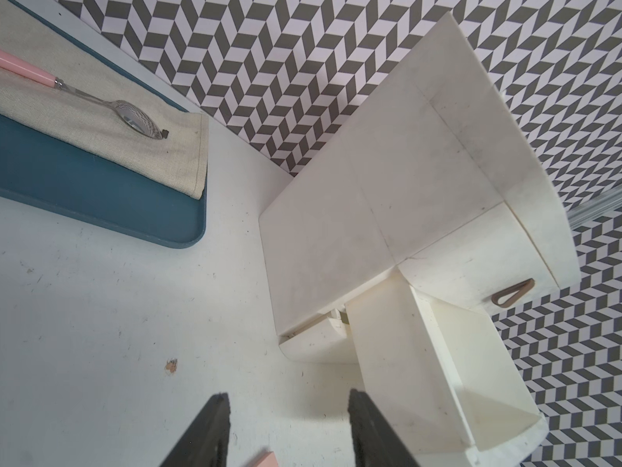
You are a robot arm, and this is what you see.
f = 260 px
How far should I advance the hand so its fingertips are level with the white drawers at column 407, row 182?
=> Approximately 16 cm.
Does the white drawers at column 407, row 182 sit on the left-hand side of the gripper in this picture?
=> Nope.
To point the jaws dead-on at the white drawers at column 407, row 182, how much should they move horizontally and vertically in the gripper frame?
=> 11 cm right, 4 cm up.
